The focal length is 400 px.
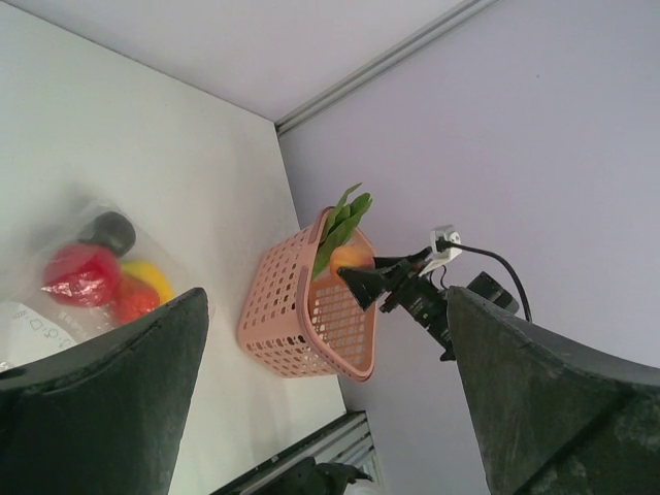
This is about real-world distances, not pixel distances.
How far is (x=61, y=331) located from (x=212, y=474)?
0.994ft

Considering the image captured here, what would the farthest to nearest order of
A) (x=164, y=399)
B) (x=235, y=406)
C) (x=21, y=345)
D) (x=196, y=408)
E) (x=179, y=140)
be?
(x=179, y=140)
(x=235, y=406)
(x=196, y=408)
(x=21, y=345)
(x=164, y=399)

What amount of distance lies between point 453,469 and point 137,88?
92.4cm

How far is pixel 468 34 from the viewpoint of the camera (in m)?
0.80

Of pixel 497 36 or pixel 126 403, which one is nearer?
pixel 126 403

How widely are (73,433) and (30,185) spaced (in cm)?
53.9

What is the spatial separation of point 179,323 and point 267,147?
0.86m

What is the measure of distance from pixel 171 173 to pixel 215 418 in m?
0.40

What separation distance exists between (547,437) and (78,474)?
92 mm

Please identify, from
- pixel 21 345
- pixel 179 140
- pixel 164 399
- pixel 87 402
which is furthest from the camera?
pixel 179 140

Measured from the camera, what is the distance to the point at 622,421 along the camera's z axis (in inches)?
2.37

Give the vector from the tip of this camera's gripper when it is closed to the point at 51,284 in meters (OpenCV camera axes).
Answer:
(-0.294, 0.019, 0.268)

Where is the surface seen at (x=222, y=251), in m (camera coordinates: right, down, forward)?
(-0.197, 0.005, 0.714)

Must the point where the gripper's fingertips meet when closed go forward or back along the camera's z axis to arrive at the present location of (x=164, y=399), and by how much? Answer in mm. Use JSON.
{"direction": "back", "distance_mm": 40}

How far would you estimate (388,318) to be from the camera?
34.67 inches

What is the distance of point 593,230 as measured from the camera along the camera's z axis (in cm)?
67.8

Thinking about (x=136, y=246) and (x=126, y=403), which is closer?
(x=126, y=403)

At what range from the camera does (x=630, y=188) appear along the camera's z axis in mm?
650

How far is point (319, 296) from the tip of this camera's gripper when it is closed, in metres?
0.72

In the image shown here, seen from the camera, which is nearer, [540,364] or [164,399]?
[540,364]

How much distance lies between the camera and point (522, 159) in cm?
74.2

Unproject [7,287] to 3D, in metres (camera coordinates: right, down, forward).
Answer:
(-0.356, 0.042, 0.434)

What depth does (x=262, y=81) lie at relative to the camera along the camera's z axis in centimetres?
85.4

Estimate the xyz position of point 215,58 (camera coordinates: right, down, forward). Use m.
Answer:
(-0.221, -0.356, 0.746)

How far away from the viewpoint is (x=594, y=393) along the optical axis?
0.07 meters

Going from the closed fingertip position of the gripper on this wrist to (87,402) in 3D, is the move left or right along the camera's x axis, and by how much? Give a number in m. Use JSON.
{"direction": "left", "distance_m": 0.045}

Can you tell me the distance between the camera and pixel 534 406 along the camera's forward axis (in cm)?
8.6
